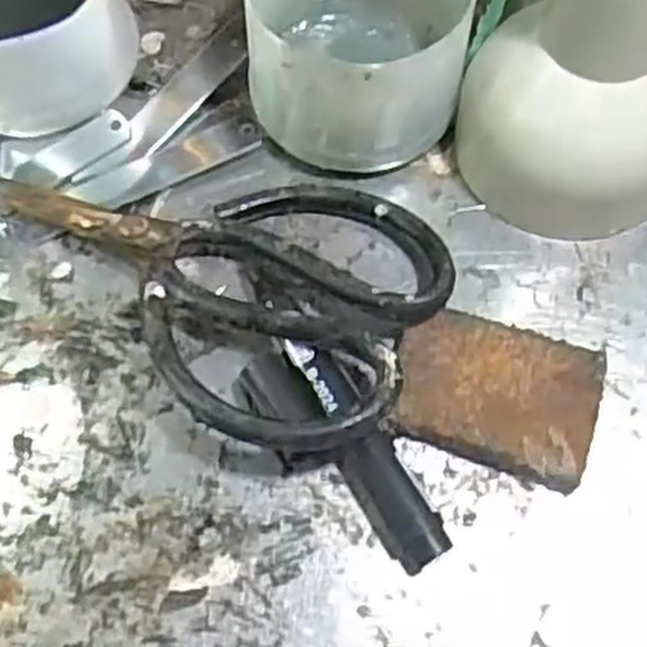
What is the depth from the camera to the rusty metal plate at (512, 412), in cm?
29.8
